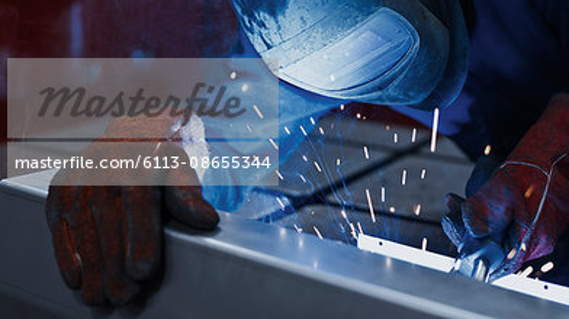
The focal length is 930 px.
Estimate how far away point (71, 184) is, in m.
0.80
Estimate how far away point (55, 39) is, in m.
1.25
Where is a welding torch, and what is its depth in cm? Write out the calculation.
Position in the image: (478, 258)
Edge pixels: (452, 268), (504, 251)
Size in pixels = √((504 - 452)² + (268 - 251)²) = 55 px
True size ≈ 5.6 cm
Depth = focal length · true size / size in pixels = 930 · 5.6 / 55 = 94.7 cm
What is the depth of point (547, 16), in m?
1.08
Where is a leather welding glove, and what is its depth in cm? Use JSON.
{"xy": [546, 180], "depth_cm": 96.3}
